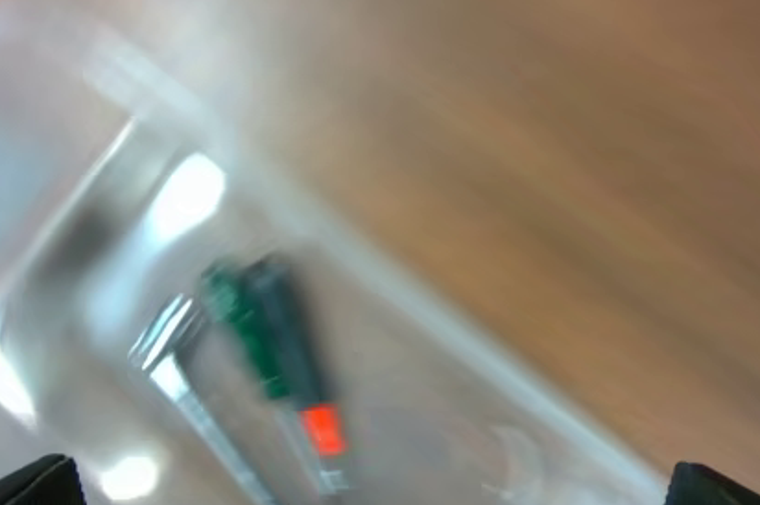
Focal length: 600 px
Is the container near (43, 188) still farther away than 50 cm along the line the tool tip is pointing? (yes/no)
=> No
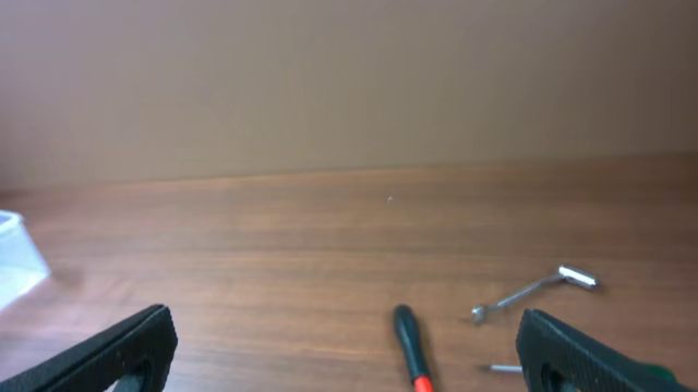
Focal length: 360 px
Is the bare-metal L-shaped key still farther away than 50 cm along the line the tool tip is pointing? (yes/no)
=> No
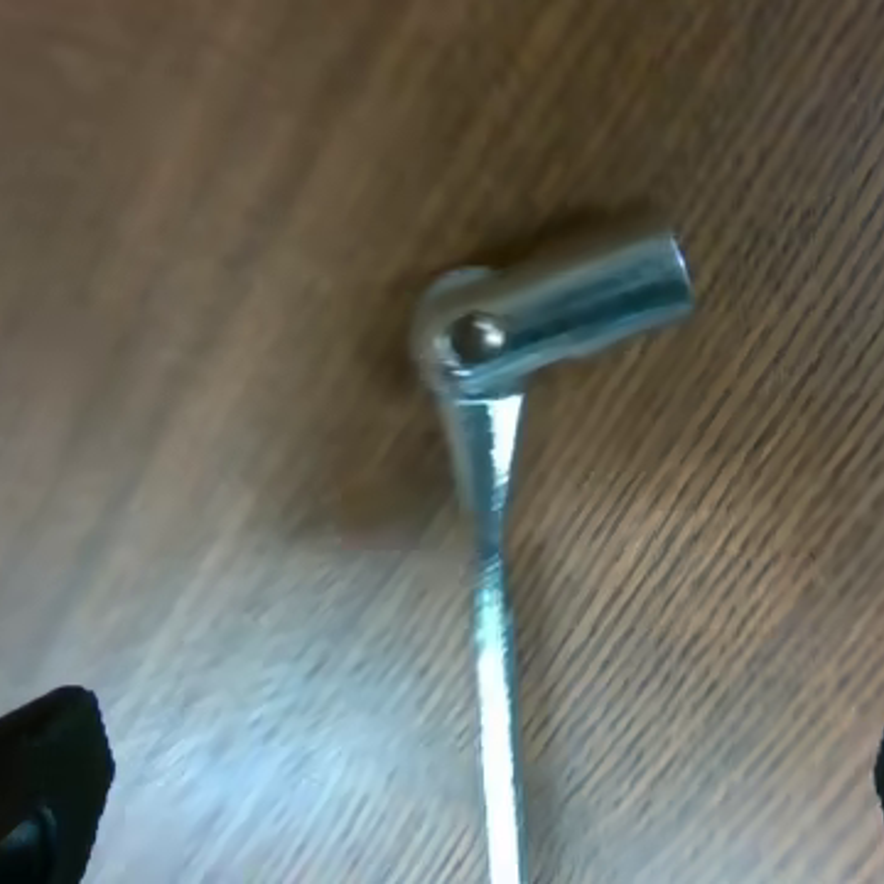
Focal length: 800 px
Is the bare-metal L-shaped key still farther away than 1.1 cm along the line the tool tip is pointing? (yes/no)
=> Yes
